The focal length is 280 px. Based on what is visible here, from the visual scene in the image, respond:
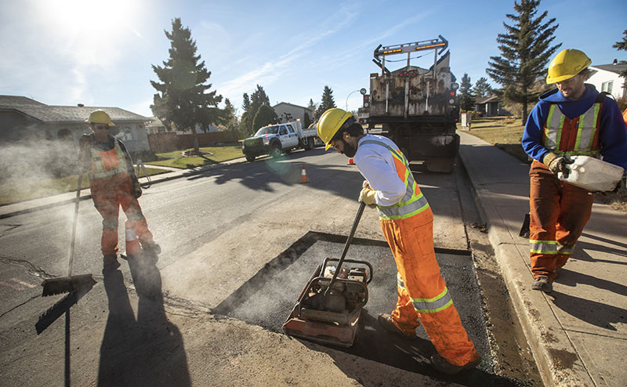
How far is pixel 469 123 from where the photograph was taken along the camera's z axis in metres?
31.8

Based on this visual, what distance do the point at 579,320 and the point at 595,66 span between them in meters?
45.6

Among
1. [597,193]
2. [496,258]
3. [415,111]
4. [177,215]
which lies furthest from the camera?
[415,111]

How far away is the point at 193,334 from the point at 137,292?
3.90 ft

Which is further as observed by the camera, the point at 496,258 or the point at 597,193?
the point at 496,258

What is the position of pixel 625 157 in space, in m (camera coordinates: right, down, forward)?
(2.55, -0.29, 2.32)

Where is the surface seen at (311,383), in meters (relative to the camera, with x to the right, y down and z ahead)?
(-0.01, 1.29, 1.94)

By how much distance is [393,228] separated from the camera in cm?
194

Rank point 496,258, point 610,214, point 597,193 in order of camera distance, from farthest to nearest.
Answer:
point 610,214
point 496,258
point 597,193

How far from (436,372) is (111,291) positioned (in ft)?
11.1

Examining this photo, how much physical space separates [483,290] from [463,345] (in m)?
1.23

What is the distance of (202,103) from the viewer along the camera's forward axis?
919 inches

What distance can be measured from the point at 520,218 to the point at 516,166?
16.9 ft

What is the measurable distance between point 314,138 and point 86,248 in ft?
59.6

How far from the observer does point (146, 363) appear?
217 centimetres

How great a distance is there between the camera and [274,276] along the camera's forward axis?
3383 mm

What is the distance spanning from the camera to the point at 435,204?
19.1ft

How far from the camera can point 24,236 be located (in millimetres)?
5344

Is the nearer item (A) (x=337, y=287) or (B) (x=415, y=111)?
(A) (x=337, y=287)

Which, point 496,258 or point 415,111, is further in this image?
point 415,111

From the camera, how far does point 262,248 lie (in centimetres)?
408

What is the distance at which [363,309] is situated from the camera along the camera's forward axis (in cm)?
268

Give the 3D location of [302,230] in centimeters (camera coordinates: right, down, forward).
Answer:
(-19, 61, 467)
